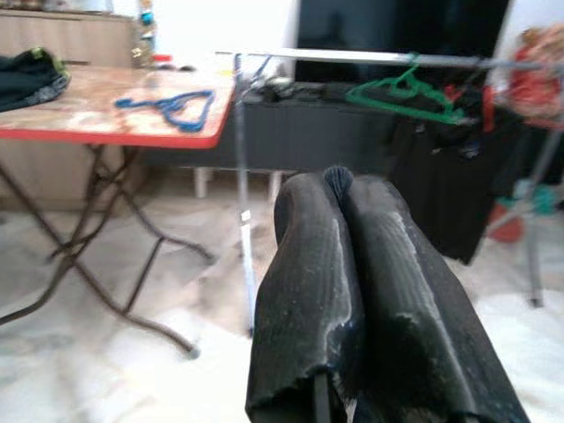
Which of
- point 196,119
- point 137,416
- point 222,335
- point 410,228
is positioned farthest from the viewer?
point 222,335

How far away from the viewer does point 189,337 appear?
3.606ft

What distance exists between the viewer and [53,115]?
69.5 cm

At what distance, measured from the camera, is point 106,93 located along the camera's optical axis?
2.788 feet

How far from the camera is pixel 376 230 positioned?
7.0cm

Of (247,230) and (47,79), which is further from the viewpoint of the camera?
(247,230)

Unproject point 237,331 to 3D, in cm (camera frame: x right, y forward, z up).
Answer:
(-13.8, 113.7, -37.0)

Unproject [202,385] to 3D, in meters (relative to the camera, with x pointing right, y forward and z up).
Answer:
(-0.208, 0.960, -0.453)

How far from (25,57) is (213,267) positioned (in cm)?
90.5

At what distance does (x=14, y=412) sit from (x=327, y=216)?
43.67 inches

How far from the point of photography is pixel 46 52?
74.8cm

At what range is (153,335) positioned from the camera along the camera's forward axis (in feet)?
3.593

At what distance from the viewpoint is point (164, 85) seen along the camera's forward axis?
95.6 cm

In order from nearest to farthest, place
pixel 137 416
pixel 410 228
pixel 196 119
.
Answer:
pixel 410 228
pixel 196 119
pixel 137 416

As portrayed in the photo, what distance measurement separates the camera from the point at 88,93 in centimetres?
84.7

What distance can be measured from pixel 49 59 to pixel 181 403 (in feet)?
2.748

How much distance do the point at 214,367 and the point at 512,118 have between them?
1.111 meters

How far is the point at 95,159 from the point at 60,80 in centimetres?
18.1

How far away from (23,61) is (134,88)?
0.242 meters

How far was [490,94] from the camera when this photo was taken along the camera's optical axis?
1094 millimetres

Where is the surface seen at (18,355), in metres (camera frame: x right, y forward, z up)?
(-0.708, 0.987, -0.388)

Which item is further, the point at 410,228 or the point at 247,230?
the point at 247,230
